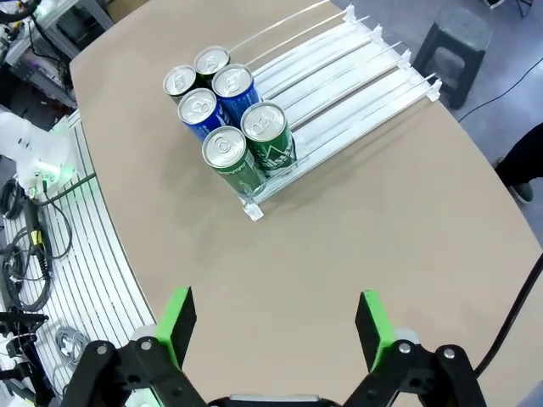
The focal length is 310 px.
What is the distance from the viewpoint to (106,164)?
0.540 m

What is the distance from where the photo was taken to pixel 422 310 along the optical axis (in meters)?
0.383

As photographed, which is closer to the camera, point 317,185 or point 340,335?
point 340,335

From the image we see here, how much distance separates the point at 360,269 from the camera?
41.4cm

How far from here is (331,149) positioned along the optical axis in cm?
45.2

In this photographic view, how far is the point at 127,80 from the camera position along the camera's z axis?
58.1 cm

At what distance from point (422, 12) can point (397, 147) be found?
1.730 meters

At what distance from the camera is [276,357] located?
1.344 feet

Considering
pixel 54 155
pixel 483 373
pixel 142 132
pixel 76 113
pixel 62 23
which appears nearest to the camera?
pixel 483 373

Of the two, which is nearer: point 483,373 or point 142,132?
point 483,373

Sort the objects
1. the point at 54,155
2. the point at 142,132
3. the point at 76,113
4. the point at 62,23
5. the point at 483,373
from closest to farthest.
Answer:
the point at 483,373 → the point at 142,132 → the point at 54,155 → the point at 76,113 → the point at 62,23

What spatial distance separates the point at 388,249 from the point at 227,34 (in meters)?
0.512

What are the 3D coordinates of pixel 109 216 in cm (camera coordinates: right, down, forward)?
(-38.8, 1.0, 66.7)

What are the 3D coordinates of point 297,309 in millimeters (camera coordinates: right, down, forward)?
(39, 138, 419)

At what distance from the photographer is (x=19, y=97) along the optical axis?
5.035 ft

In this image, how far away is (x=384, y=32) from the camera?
4.839 feet

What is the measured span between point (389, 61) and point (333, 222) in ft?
1.016

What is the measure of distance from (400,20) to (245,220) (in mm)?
1759

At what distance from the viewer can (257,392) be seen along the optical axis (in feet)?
1.320

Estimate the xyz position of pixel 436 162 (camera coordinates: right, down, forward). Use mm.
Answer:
(259, -78, 422)

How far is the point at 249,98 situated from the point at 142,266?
1.059ft

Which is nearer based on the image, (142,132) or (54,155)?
(142,132)

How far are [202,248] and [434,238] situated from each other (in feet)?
1.155
